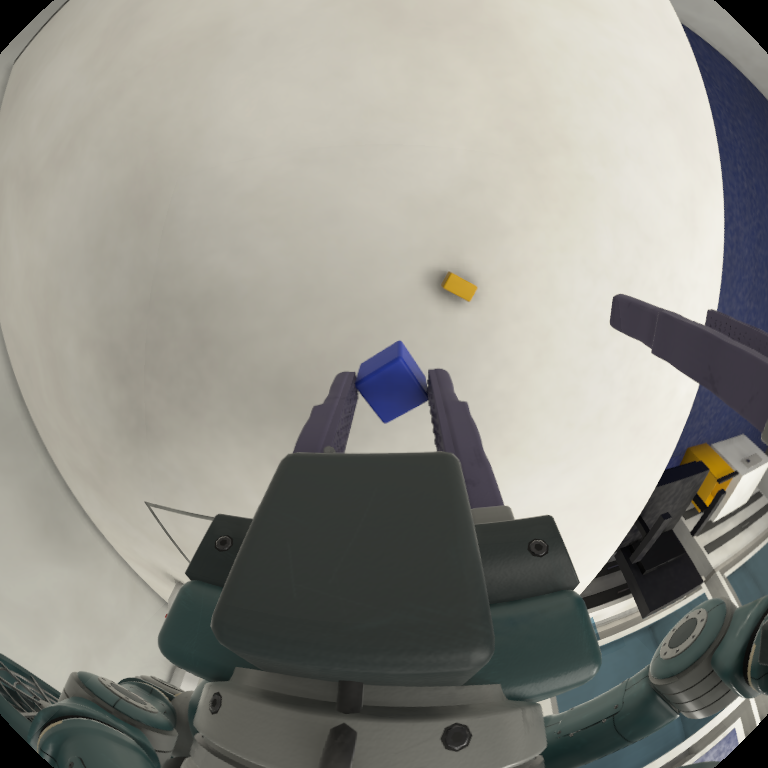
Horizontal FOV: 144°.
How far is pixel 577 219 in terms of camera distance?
282mm

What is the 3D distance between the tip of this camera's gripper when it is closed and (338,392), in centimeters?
3.7

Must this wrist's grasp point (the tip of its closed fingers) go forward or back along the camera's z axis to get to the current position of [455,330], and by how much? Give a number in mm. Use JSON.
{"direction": "forward", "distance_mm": 186}

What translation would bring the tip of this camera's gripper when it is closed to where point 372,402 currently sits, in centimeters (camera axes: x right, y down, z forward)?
(-1.1, 1.0, -0.6)

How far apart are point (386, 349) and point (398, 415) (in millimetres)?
39

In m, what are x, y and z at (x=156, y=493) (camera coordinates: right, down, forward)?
(-0.530, 0.255, 0.541)

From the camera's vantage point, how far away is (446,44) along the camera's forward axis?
193mm

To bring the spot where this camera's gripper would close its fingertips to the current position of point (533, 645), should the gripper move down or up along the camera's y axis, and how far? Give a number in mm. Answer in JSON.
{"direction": "down", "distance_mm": 42}

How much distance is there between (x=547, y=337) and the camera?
1.150 ft

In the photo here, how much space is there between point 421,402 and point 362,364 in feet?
0.142

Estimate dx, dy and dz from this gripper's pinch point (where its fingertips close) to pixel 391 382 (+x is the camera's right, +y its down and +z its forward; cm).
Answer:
(-0.1, -0.1, -1.1)

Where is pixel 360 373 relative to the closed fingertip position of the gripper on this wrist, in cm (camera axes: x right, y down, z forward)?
(-1.8, -0.6, -0.1)

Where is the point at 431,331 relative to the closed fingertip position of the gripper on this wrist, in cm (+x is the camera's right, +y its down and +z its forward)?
(5.2, -6.2, 18.9)

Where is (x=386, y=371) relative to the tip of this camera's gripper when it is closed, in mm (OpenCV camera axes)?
(-3, -6, -14)

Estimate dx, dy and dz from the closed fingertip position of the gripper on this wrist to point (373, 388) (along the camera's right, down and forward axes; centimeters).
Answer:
(-1.0, 0.2, -0.9)

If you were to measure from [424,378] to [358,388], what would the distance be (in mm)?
42

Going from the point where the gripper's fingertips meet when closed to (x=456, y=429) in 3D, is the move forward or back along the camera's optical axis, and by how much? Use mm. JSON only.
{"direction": "back", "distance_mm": 60}

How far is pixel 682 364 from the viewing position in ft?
0.234

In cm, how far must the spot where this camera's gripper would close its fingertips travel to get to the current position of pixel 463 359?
22.5

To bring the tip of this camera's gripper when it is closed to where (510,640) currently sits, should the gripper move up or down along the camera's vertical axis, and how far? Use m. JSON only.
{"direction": "down", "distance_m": 0.041}
